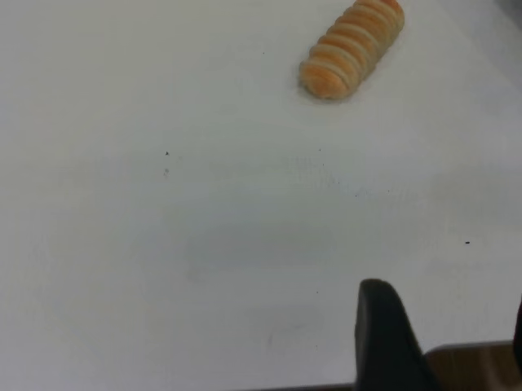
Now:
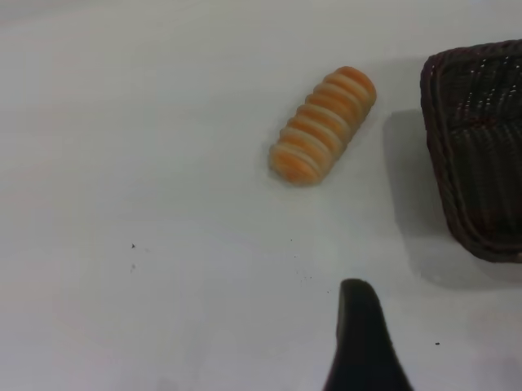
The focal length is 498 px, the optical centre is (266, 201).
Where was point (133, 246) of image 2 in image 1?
[168, 153]
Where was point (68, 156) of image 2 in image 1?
[109, 75]
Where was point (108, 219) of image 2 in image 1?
[144, 129]
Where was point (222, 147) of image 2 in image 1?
[254, 68]
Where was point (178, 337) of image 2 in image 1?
[209, 232]
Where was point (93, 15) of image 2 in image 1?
out of view
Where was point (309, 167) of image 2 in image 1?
[339, 78]
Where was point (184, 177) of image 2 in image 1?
[217, 94]
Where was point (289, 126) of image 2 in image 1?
[319, 43]
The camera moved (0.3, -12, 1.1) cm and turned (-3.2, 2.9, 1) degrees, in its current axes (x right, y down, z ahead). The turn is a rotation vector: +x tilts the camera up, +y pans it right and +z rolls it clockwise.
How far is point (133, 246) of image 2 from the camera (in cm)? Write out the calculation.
Same point in image 1: (168, 153)
Lens distortion: small
Corrected for the turn = (168, 153) rotated by (3.2, -2.9, -1) degrees = (140, 126)
Parallax in y = 126 - 246 = -120 px
Pixels from centre = 126 - 201 = -75 px
Depth = (focal length * move down - pixels from centre * move ahead) / parallax = (498 * (-12) - (-75) * 1.1) / (-120) = (-5976 - (-82.5)) / (-120) = -5893.5 / (-120) = 49.1 cm
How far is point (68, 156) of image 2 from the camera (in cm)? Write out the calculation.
Same point in image 1: (109, 75)
Lens distortion: small
Corrected for the turn = (109, 75) rotated by (3.2, -2.9, -1) degrees = (76, 45)
Parallax in y = 45 - 156 = -111 px
Pixels from centre = 45 - 201 = -156 px
Depth = (focal length * move down - pixels from centre * move ahead) / parallax = (498 * (-12) - (-156) * 1.1) / (-111) = (-5976 - (-171.6)) / (-111) = -5804.4 / (-111) = 52.3 cm
